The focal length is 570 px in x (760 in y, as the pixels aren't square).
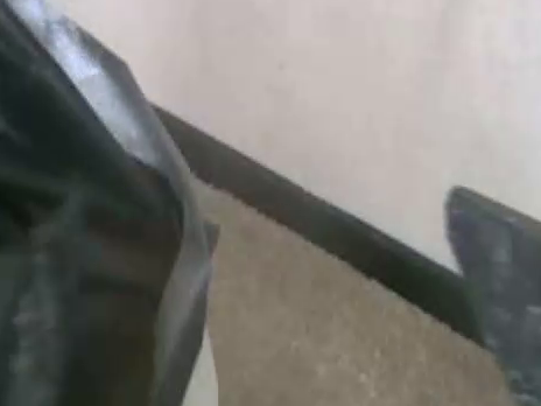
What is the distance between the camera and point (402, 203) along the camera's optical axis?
1.843 ft

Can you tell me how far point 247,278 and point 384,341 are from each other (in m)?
0.15

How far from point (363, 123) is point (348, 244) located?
0.440 ft

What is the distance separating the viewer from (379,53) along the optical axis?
0.48 metres

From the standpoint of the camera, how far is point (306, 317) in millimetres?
617

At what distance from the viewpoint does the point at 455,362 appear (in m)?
0.60

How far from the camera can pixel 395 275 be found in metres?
0.61

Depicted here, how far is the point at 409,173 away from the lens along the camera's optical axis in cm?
53.2

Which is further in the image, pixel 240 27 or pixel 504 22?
pixel 240 27

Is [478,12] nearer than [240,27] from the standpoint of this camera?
Yes

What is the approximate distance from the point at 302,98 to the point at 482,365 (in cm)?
27.5

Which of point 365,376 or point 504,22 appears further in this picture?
point 365,376

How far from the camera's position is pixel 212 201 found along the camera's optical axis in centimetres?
68.5

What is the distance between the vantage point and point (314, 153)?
0.59 metres

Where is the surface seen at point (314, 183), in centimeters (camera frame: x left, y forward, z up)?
(-4.6, 61.5, 1.5)

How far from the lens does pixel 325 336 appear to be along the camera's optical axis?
60.7 cm

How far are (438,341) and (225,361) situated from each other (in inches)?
8.77

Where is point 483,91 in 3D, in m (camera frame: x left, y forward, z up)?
(-0.159, 0.443, 0.063)

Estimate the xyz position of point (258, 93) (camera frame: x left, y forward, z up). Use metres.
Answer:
(0.013, 0.583, 0.083)

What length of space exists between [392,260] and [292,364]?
0.436ft

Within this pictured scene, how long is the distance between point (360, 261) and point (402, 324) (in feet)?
0.22
